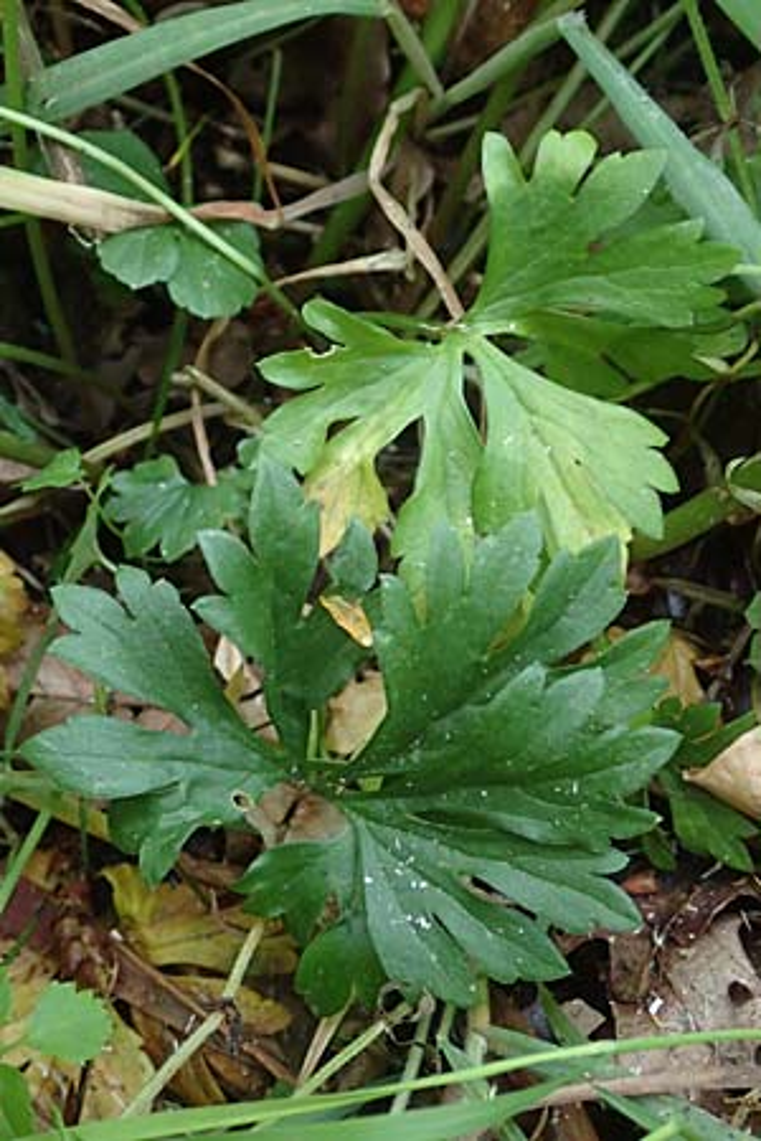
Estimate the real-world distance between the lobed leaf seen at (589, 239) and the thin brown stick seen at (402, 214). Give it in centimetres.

around 4.4 centimeters

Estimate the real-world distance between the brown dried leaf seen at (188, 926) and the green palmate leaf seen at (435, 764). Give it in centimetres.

around 5.6 centimeters

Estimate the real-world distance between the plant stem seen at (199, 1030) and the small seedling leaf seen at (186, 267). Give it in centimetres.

around 10.8 centimeters

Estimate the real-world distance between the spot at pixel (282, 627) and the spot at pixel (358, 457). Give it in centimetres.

around 2.9 centimeters

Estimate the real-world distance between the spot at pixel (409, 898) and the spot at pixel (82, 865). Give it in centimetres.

around 6.4 centimeters

